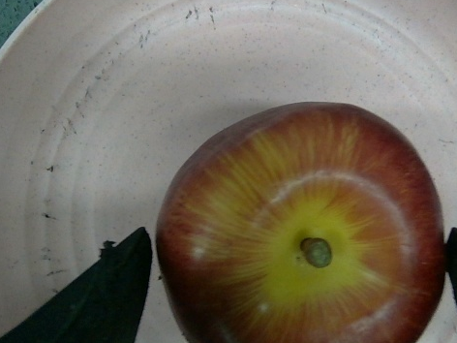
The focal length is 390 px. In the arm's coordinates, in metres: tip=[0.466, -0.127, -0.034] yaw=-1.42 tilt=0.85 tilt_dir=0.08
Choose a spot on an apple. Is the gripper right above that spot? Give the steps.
Apple: at (301, 243)
Spot straight below the gripper: (296, 241)
Gap right in the image: about -0.001 m
Gap up in the image: about -0.003 m
Image right, in the arm's axes = (cos(yaw), sin(yaw)) = (cos(-1.42), sin(-1.42)) = (0.150, -0.989)
Image up, in the arm's axes = (-sin(yaw), cos(yaw)) = (0.989, 0.150)
Move = gap right * image right + gap up * image up = -0.001 * (0.150, -0.989) + (-0.003) * (0.989, 0.150) = (-0.003, 0.001) m
New position = tip + move = (0.466, -0.127) + (-0.003, 0.001) = (0.463, -0.126) m
Length of the move = sqrt((-0.003)^2 + 0.001^2) = 0.003 m
Lined up (within 0.02 m)? 0.003 < 0.02, so yes
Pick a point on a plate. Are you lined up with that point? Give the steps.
Plate: at (185, 34)
Spot straight below the gripper: (296, 241)
Gap right in the image: about -0.038 m
Gap up in the image: about 0.090 m
Image right, in the arm's axes = (cos(yaw), sin(yaw)) = (cos(-1.42), sin(-1.42)) = (0.150, -0.989)
Image up, in the arm's axes = (-sin(yaw), cos(yaw)) = (0.989, 0.150)
Move = gap right * image right + gap up * image up = -0.038 * (0.150, -0.989) + 0.090 * (0.989, 0.150) = (0.083, 0.051) m
New position = tip + move = (0.466, -0.127) + (0.083, 0.051) = (0.549, -0.076) m
Length of the move = sqrt(0.083^2 + 0.051^2) = 0.097 m
Lined up (within 0.02 m)? 0.097 >= 0.02, so no
